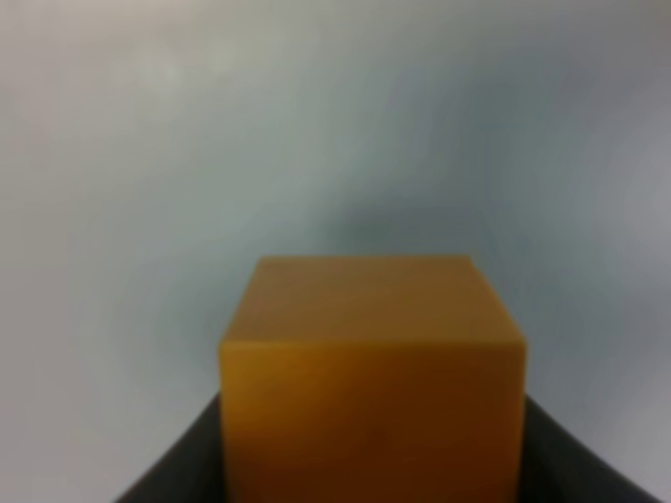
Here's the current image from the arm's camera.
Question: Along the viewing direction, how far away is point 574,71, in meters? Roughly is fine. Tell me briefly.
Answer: Relative to the camera, point 574,71 sits at a depth of 0.18 meters.

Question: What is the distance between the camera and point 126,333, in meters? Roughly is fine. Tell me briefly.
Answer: Along the camera's viewing axis, point 126,333 is 0.19 meters out.

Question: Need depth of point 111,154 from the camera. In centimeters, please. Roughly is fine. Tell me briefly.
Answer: The z-distance from the camera to point 111,154 is 17 centimeters.

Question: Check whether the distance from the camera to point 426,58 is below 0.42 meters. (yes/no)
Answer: yes

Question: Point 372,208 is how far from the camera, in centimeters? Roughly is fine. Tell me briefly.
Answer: The depth of point 372,208 is 18 centimeters.

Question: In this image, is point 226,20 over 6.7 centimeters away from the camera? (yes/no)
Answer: yes

